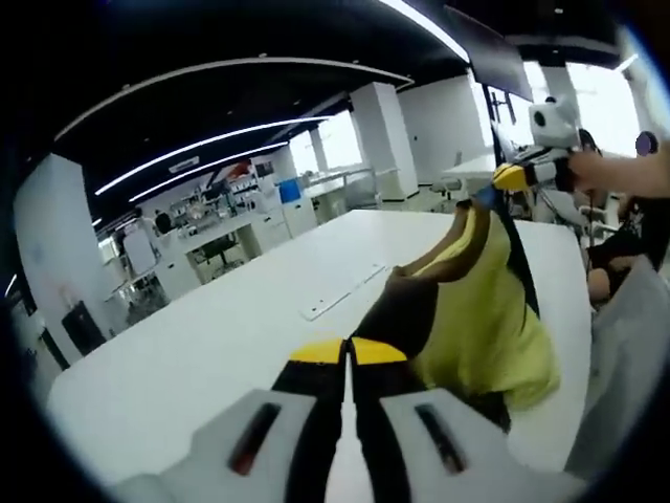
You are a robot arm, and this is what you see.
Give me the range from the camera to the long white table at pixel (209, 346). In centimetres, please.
Roughly 45.8 centimetres from the viewpoint.
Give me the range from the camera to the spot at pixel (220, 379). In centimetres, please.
Roughly 34.9 centimetres from the viewpoint.
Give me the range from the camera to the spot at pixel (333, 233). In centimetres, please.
Roughly 105.6 centimetres from the viewpoint.
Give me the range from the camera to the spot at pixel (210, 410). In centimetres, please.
Roughly 27.3 centimetres from the viewpoint.
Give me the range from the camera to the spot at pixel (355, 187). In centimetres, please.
Roughly 288.2 centimetres from the viewpoint.
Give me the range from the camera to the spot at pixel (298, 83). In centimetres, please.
Roughly 322.9 centimetres from the viewpoint.
